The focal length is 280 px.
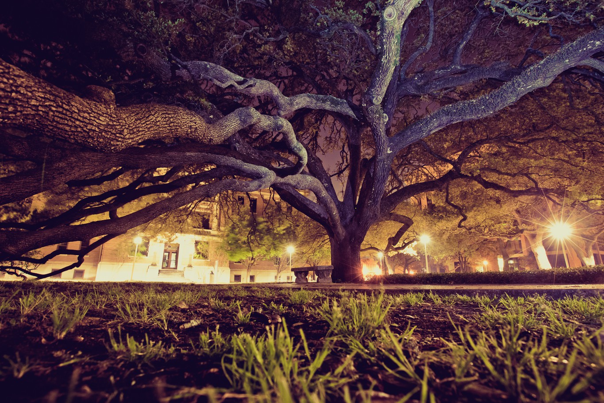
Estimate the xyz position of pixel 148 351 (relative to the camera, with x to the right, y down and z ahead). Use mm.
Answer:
(-956, 932, 1732)

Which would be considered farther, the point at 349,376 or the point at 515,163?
the point at 515,163

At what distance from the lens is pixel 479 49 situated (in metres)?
10.6

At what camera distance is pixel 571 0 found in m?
7.10

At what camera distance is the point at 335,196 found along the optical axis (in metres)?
12.3

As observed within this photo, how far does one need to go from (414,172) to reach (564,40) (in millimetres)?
8083

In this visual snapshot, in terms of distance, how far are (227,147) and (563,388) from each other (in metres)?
8.79

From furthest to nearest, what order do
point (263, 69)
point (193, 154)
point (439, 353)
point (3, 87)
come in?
point (263, 69) > point (193, 154) > point (3, 87) > point (439, 353)

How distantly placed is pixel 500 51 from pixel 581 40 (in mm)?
4056

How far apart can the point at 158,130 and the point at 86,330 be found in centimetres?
393

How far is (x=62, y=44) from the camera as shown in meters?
5.79

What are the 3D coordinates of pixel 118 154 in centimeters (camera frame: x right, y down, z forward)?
(-373, -95, 566)

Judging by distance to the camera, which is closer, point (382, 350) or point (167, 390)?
point (167, 390)

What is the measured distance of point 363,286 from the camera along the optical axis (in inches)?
321

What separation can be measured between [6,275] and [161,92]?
37.0 meters

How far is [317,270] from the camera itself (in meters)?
13.0

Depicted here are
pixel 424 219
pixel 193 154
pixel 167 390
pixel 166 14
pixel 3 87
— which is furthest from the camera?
pixel 424 219

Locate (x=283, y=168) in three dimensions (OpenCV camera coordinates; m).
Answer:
(-0.61, -1.10, 9.20)

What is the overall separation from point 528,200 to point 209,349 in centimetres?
2381

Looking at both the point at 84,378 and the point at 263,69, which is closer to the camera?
the point at 84,378

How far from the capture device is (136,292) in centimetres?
543

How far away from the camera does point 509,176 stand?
12.6 meters

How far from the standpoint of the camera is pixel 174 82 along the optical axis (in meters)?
6.70
